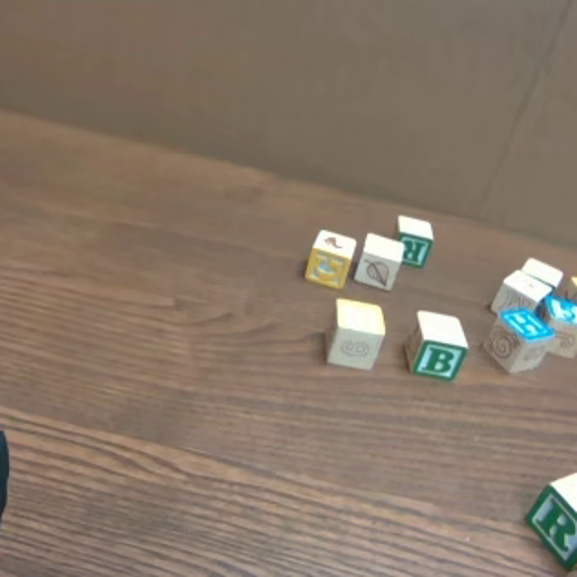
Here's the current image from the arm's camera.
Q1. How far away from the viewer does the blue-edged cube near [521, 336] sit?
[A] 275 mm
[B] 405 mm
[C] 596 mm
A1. [B]

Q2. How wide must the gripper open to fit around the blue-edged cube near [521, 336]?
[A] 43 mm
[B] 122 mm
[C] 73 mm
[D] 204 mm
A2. [A]

